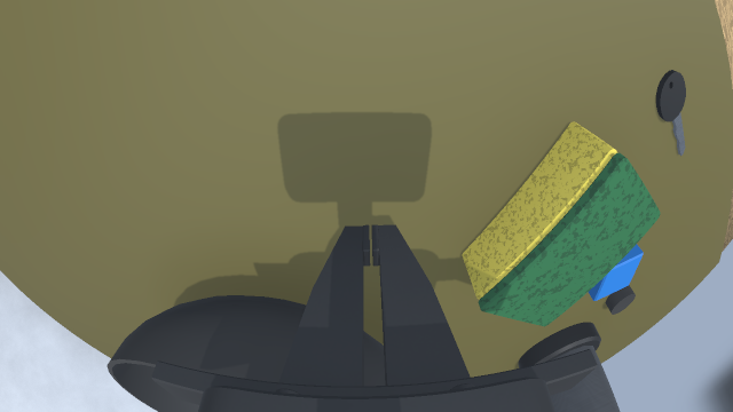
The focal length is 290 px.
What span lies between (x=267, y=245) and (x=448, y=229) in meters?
0.09

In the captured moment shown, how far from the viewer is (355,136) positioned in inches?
4.23

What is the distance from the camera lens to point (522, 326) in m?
0.20

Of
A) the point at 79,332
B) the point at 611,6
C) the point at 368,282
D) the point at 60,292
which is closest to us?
the point at 611,6

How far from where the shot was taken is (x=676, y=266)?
176 mm

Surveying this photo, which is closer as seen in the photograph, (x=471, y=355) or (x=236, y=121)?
(x=236, y=121)

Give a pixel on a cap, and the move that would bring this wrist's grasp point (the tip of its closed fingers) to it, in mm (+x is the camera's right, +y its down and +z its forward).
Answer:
[620, 300], offset (211, 69, 62)

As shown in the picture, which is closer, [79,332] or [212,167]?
[212,167]

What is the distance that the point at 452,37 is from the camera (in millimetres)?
86

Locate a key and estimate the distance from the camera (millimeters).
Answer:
(672, 103), 87 millimeters

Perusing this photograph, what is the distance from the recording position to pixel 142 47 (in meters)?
0.08

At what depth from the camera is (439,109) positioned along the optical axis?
101 millimetres

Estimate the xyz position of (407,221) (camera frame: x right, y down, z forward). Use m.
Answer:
(0.018, 0.007, 0.131)

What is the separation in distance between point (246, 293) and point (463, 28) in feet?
0.57

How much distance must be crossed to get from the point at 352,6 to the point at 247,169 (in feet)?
0.25

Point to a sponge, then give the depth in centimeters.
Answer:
(560, 230), 9.1 centimeters

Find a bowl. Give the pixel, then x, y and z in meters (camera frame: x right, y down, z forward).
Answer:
(219, 346), at (-0.051, 0.049, 0.085)

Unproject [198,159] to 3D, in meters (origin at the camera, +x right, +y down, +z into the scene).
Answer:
(-0.072, -0.020, 0.110)

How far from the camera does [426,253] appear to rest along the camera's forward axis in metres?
0.14

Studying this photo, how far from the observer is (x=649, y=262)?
165 mm
